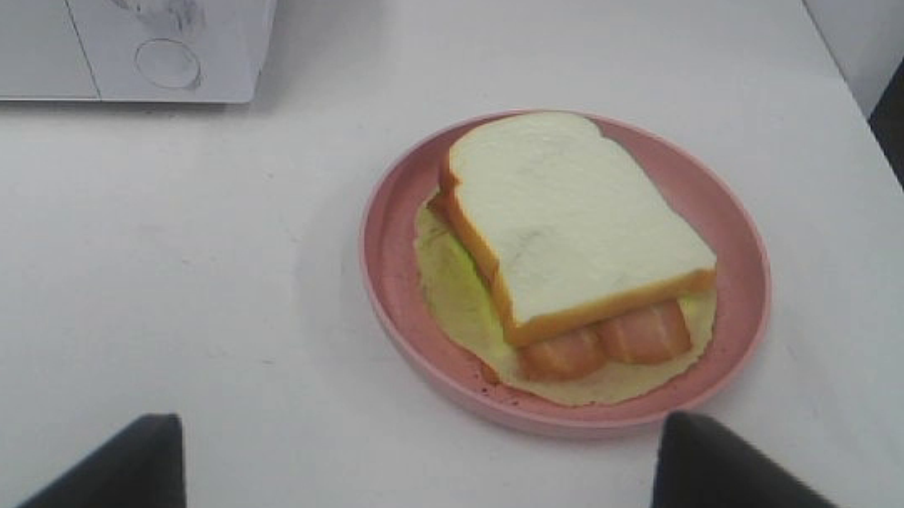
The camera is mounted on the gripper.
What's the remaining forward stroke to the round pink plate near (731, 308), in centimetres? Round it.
The round pink plate near (731, 308) lies ahead of the gripper tips, along the gripper axis, by 28 centimetres.
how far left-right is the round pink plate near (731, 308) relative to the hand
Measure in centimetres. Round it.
The TCP must translate sideways to align with the round pink plate near (731, 308), by 16 centimetres right.
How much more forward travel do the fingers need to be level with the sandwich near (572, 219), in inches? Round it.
Moving straight along its axis, the tool tip reaches the level of the sandwich near (572, 219) after 12 inches.
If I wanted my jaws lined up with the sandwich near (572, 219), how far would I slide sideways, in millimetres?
The arm's lateral step to align the jaws with the sandwich near (572, 219) is 81 millimetres right.
